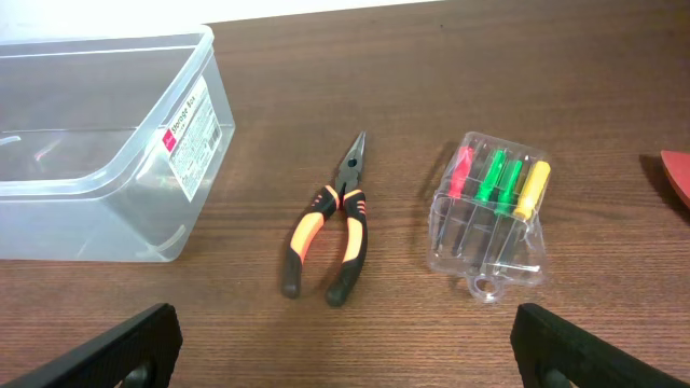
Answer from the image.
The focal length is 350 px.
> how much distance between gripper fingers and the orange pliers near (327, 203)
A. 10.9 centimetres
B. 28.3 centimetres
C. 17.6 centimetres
C
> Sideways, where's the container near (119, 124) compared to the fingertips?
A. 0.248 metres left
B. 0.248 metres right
A
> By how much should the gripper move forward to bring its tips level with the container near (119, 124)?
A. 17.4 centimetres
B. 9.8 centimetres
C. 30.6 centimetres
C
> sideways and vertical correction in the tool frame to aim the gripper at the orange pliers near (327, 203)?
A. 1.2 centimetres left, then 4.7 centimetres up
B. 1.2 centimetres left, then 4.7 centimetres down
B
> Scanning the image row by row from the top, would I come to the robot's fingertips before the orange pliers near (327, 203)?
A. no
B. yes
A
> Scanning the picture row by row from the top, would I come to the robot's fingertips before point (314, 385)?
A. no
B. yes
B
